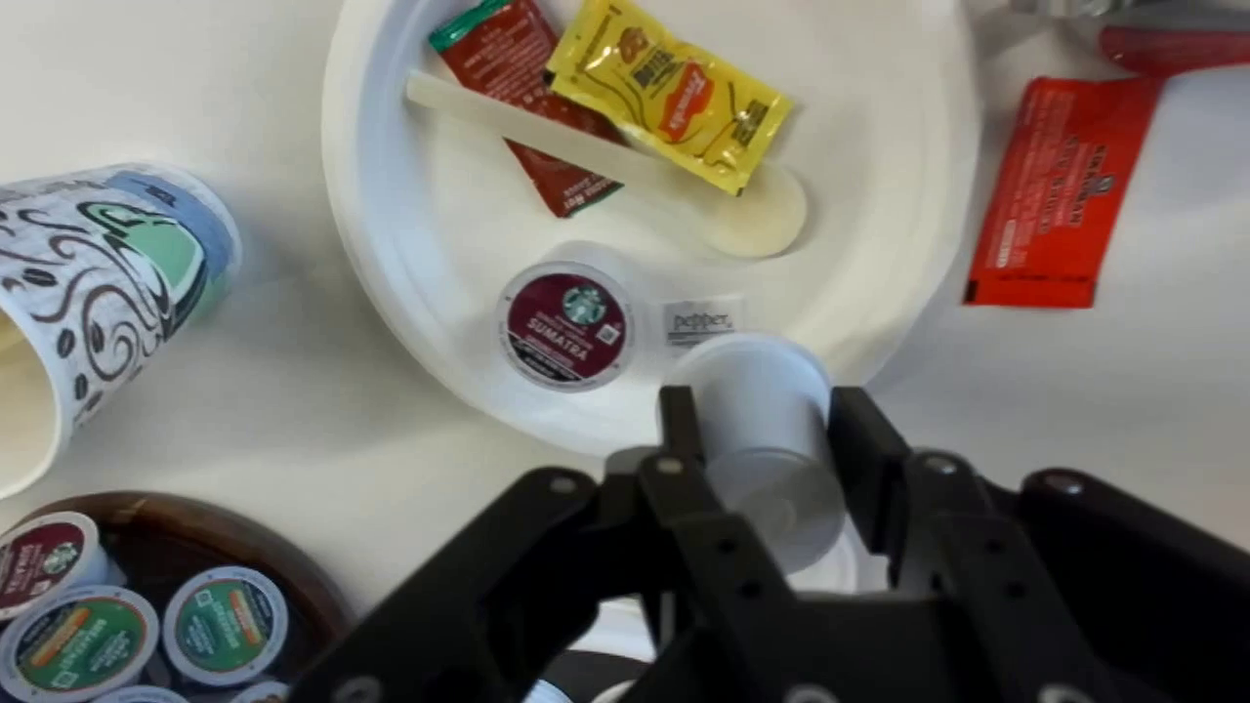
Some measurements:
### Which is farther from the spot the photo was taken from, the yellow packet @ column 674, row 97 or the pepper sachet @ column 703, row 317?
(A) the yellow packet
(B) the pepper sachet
(B) the pepper sachet

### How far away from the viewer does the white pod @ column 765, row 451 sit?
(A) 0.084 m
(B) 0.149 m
(B) 0.149 m

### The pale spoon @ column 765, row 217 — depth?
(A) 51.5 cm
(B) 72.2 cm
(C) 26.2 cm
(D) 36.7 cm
(C) 26.2 cm

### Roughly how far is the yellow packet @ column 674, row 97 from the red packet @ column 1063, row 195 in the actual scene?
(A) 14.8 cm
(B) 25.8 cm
(A) 14.8 cm

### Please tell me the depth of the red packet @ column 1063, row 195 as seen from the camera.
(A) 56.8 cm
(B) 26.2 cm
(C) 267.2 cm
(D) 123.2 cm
(B) 26.2 cm

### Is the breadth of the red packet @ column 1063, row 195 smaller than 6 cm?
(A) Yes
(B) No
(A) Yes

